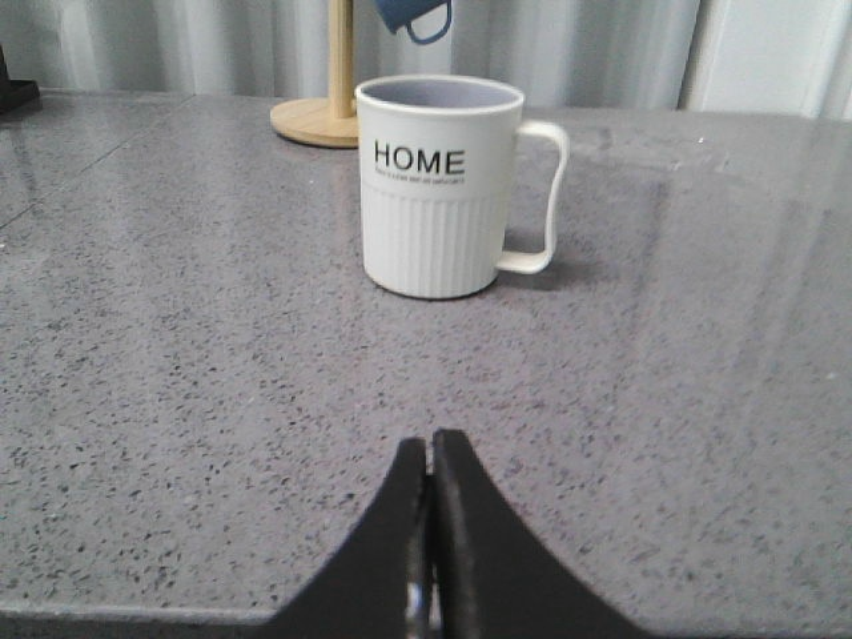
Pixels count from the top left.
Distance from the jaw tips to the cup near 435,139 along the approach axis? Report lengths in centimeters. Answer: 20.8
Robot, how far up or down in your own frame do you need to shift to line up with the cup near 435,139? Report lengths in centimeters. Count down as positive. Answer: -3.6
